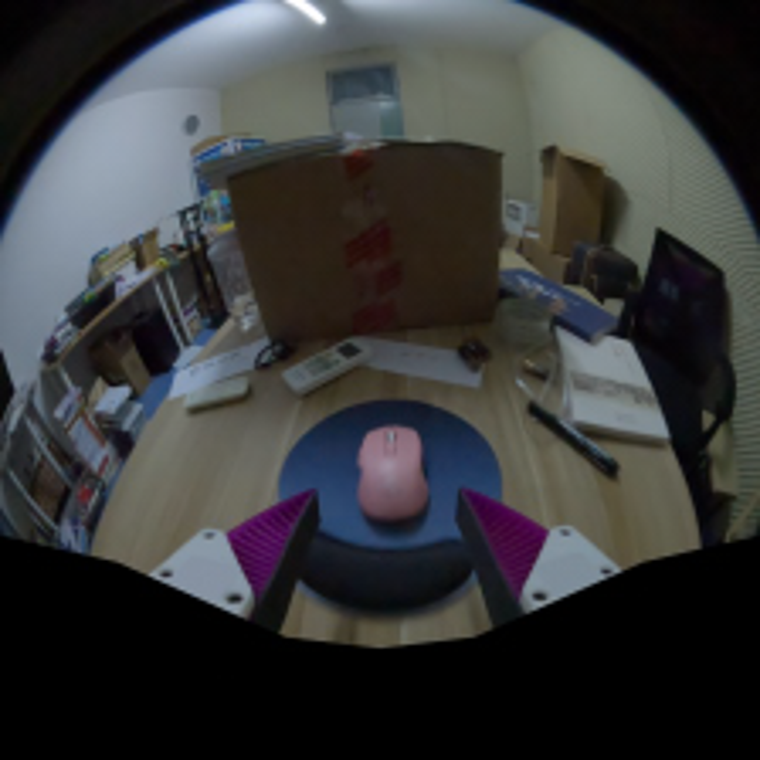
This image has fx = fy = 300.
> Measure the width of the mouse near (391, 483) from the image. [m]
It's about 0.056 metres across.
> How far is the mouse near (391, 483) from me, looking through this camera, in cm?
I'd say 24.8 centimetres.
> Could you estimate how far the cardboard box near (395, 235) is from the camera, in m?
Estimated at 0.408 metres.
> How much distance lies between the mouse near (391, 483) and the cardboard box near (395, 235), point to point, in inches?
approx 13.6 inches
